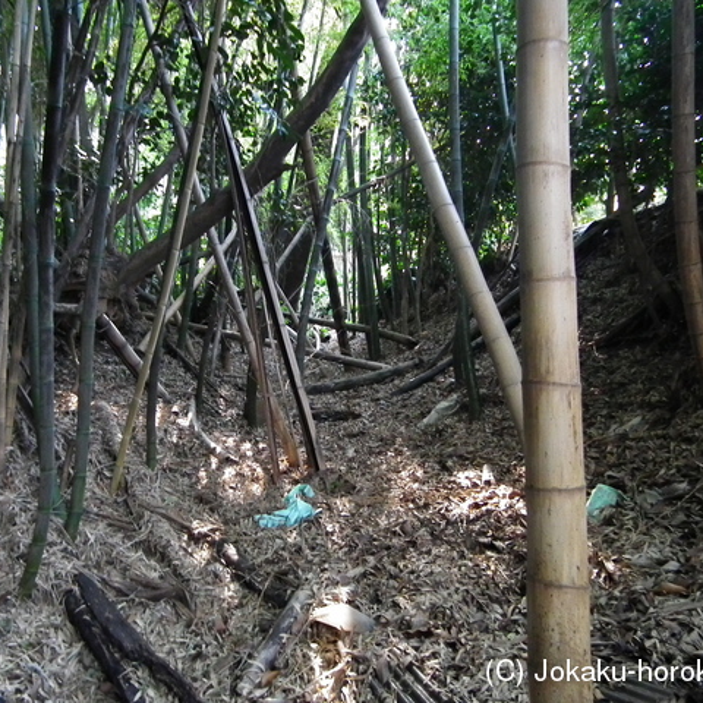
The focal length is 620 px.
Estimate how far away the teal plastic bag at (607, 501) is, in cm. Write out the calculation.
Endpoints: (588, 520), (618, 490)
Real size: about 16.4 cm
Apparent size = sqrt((618 - 588)^2 + (520 - 490)^2) = 42 px
Depth = focal length * real size / apparent size = 620 * 16.4 / 42 = 242.1 cm
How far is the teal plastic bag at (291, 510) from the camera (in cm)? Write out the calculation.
Endpoints: (259, 527), (312, 487)
Real size: about 28.5 cm
Apparent size = sqrt((312 - 259)^2 + (527 - 487)^2) = 66 px
Depth = focal length * real size / apparent size = 620 * 28.5 / 66 = 267.7 cm
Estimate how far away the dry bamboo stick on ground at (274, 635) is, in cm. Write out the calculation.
Endpoints: (312, 588), (239, 695)
Real size: about 38.7 cm
Apparent size = sqrt((312 - 239)^2 + (695 - 588)^2) = 130 px
Depth = focal length * real size / apparent size = 620 * 38.7 / 130 = 184.6 cm
